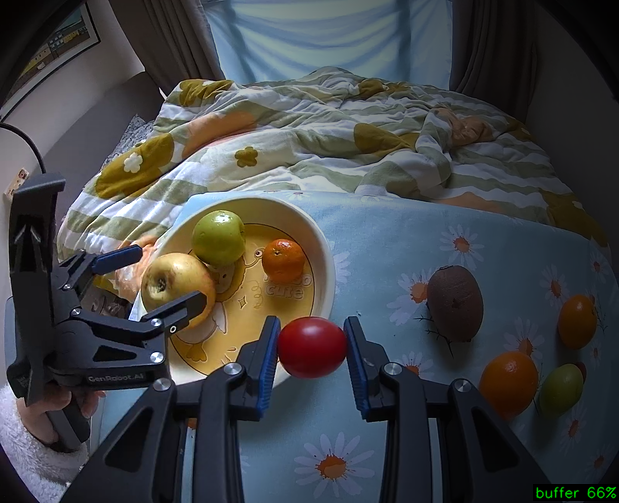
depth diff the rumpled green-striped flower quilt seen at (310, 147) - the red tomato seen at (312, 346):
0.488 metres
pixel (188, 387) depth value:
0.072 metres
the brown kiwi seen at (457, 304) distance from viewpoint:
0.154 metres
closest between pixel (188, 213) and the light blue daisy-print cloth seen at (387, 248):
the light blue daisy-print cloth seen at (387, 248)
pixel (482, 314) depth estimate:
0.154 metres
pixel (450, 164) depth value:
0.491 metres
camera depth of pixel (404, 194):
0.425 metres
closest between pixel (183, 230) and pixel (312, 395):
pixel (312, 395)
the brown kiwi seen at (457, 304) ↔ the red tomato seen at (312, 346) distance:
0.124 metres
